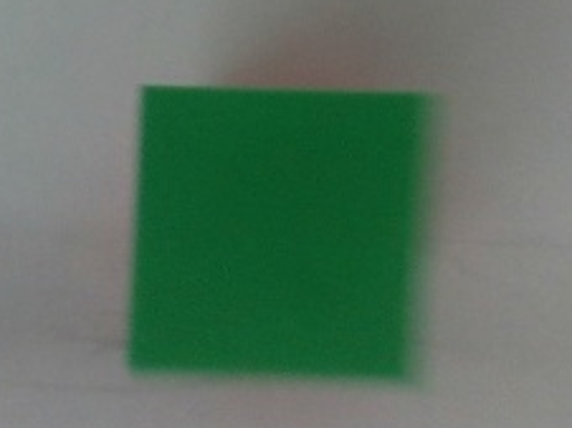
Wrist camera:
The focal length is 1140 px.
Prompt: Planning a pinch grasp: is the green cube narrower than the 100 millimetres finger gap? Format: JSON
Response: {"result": true}

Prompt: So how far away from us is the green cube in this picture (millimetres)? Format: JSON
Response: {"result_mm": 210}

